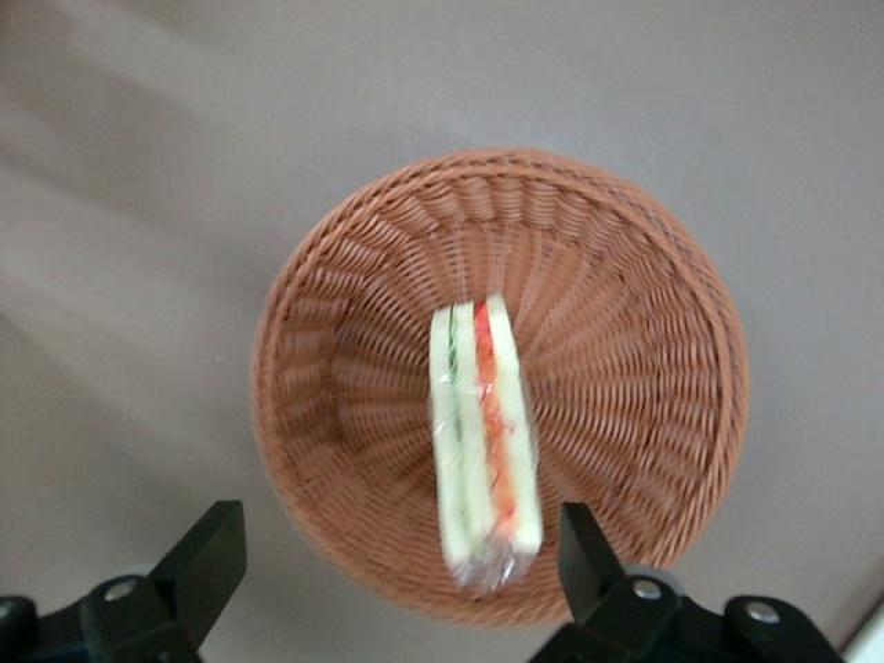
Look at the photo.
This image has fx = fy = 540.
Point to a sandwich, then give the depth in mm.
(482, 435), 282 mm
